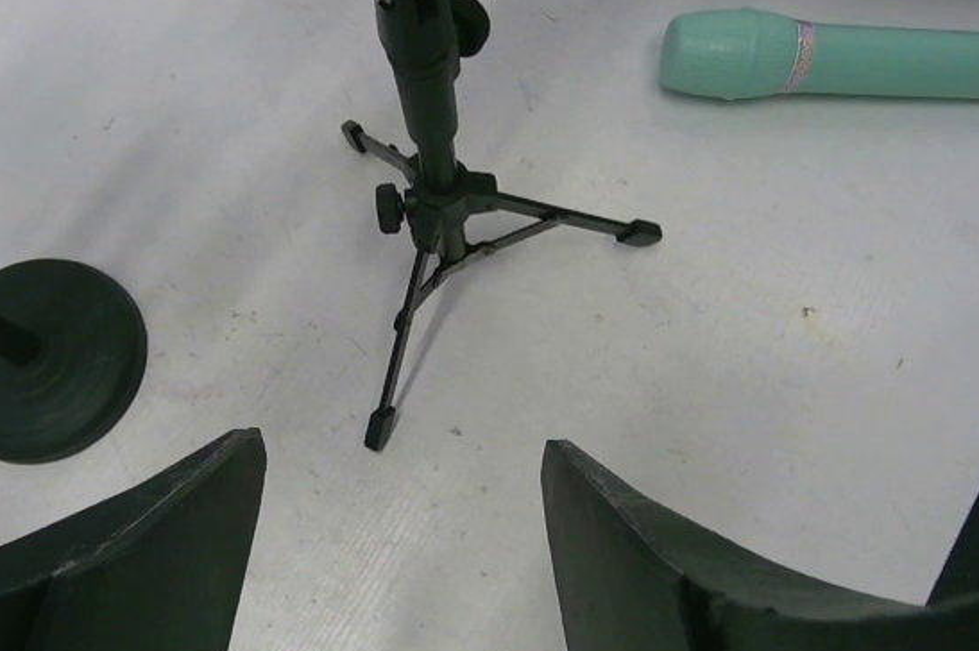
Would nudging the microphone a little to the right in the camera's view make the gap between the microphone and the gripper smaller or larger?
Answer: larger
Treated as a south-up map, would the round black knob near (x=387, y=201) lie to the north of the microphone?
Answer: yes
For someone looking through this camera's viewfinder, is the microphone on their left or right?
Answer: right
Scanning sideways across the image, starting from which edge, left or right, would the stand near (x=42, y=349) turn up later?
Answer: right
